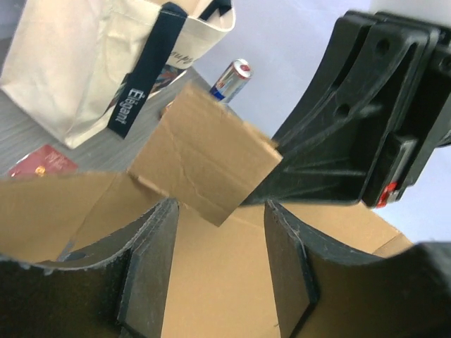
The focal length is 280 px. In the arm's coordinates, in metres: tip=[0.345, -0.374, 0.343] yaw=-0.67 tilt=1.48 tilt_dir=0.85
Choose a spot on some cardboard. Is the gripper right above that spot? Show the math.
Cardboard: pixel (204, 158)
Spot straight below the gripper: (203, 216)
Gap right in the picture ≈ -0.014 m
Gap up in the picture ≈ 0.021 m
Picture right, in the arm's axes = (cos(yaw), sin(yaw)) = (cos(-0.67), sin(-0.67)) = (0.784, -0.621)
Picture up, in the arm's axes = (-sin(yaw), cos(yaw)) = (0.621, 0.784)
Move = gap right × picture right + gap up × picture up = -0.014 × (0.784, -0.621) + 0.021 × (0.621, 0.784) = (0.002, 0.025) m
New position = tip + move = (0.345, -0.374) + (0.002, 0.025) = (0.347, -0.349) m
Length of the move = √(0.002² + 0.025²) = 0.025 m
Lined up (within 0.02 m)? 0.025 ≥ 0.02, so no
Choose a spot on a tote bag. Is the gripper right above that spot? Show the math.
Tote bag: pixel (87, 61)
Spot straight below the gripper: (203, 216)
Gap right in the picture ≈ -0.105 m
Gap up in the picture ≈ 0.239 m
Picture right, in the arm's axes = (cos(yaw), sin(yaw)) = (cos(-0.67), sin(-0.67)) = (0.784, -0.621)
Picture up, in the arm's axes = (-sin(yaw), cos(yaw)) = (0.621, 0.784)
Move = gap right × picture right + gap up × picture up = -0.105 × (0.784, -0.621) + 0.239 × (0.621, 0.784) = (0.066, 0.253) m
New position = tip + move = (0.345, -0.374) + (0.066, 0.253) = (0.411, -0.121) m
Length of the move = √(0.066² + 0.253²) = 0.261 m
Lined up (within 0.02 m)? 0.261 ≥ 0.02, so no
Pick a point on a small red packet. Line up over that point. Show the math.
Small red packet: pixel (44, 161)
Spot straight below the gripper: (203, 216)
Gap right in the picture ≈ -0.124 m
Gap up in the picture ≈ 0.172 m
Picture right, in the arm's axes = (cos(yaw), sin(yaw)) = (cos(-0.67), sin(-0.67)) = (0.784, -0.621)
Picture up, in the arm's axes = (-sin(yaw), cos(yaw)) = (0.621, 0.784)
Move = gap right × picture right + gap up × picture up = -0.124 × (0.784, -0.621) + 0.172 × (0.621, 0.784) = (0.010, 0.212) m
New position = tip + move = (0.345, -0.374) + (0.010, 0.212) = (0.355, -0.162) m
Length of the move = √(0.010² + 0.212²) = 0.212 m
Already lined up (within 0.02 m)? 0.212 ≥ 0.02, so no
